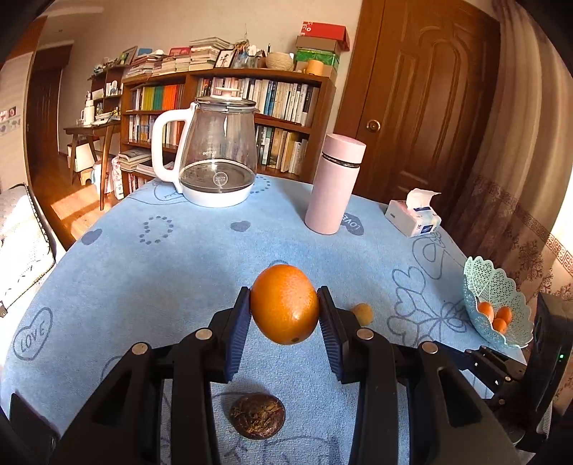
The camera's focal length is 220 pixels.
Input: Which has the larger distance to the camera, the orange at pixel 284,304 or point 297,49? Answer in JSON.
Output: {"estimate": "point 297,49"}
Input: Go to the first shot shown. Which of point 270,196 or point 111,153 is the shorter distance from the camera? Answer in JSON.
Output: {"estimate": "point 270,196"}
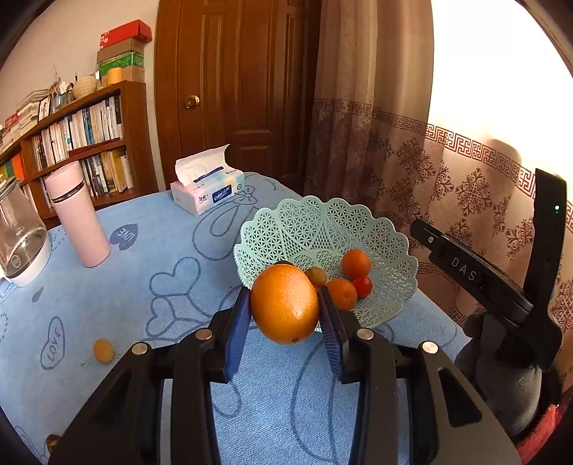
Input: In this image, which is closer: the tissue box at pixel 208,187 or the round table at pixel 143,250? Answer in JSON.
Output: {"estimate": "round table"}
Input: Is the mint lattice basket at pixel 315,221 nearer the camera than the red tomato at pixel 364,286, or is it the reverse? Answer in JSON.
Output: {"estimate": "red tomato"}
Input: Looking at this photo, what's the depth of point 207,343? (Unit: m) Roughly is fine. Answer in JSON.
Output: {"estimate_m": 0.07}
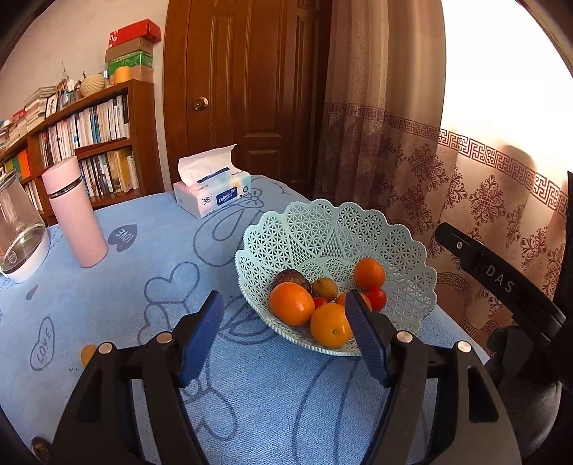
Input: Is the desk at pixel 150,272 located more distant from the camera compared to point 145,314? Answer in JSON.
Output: {"estimate": true}
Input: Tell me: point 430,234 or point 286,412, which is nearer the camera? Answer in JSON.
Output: {"estimate": "point 286,412"}
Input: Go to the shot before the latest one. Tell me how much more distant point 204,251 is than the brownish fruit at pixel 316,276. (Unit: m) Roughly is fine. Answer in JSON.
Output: {"estimate_m": 0.06}
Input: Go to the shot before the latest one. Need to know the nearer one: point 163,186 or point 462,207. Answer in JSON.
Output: {"estimate": "point 462,207"}
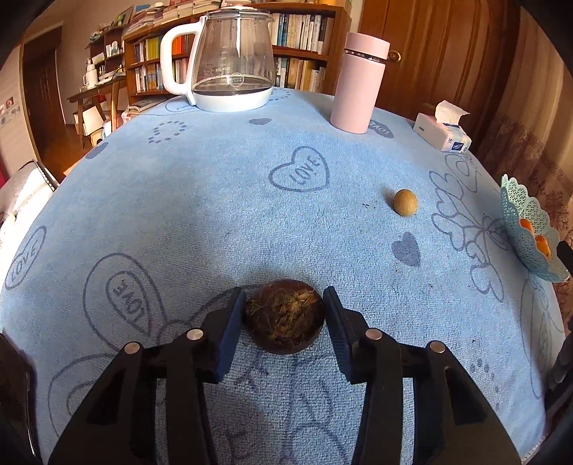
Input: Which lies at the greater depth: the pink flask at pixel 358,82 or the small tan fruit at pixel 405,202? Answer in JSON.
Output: {"estimate": "pink flask"}
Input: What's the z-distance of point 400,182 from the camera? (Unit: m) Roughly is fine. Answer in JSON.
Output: {"estimate_m": 0.23}
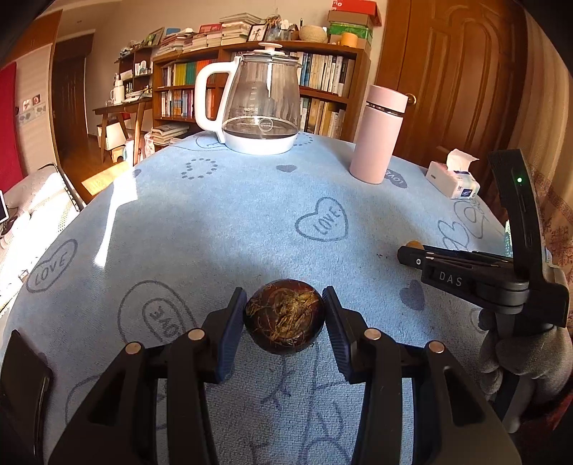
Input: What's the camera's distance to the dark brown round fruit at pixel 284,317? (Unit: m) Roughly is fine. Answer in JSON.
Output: {"estimate_m": 0.10}
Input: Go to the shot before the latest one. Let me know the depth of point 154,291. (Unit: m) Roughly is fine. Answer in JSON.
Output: {"estimate_m": 0.12}
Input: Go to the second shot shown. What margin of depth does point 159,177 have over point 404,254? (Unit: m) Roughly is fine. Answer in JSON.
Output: {"estimate_m": 0.80}
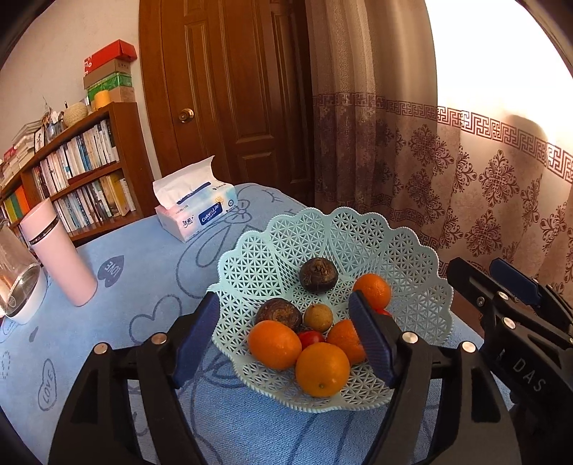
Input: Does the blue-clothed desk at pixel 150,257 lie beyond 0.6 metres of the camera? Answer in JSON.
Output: {"estimate": false}
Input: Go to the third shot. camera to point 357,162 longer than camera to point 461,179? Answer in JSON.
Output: {"estimate": true}
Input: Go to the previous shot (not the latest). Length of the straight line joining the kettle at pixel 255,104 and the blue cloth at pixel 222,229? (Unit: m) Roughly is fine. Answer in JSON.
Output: {"estimate_m": 0.24}
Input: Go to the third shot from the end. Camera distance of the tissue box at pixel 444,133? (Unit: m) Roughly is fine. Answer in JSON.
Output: {"estimate_m": 0.31}
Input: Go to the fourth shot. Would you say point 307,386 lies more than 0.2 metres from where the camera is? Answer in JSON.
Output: {"estimate": false}
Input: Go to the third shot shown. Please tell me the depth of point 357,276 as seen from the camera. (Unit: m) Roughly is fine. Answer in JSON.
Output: {"estimate_m": 0.24}
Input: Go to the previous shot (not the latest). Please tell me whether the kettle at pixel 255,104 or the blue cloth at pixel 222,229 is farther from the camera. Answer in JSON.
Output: {"estimate": "kettle"}
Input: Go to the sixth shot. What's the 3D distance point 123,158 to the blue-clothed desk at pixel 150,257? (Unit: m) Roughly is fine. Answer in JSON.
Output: {"estimate_m": 0.71}
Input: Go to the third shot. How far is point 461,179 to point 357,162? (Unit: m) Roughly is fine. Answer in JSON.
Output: {"estimate_m": 0.42}
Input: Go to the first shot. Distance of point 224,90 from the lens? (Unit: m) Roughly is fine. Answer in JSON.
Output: {"estimate_m": 0.30}
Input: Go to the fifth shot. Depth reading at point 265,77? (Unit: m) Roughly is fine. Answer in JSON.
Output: {"estimate_m": 0.30}
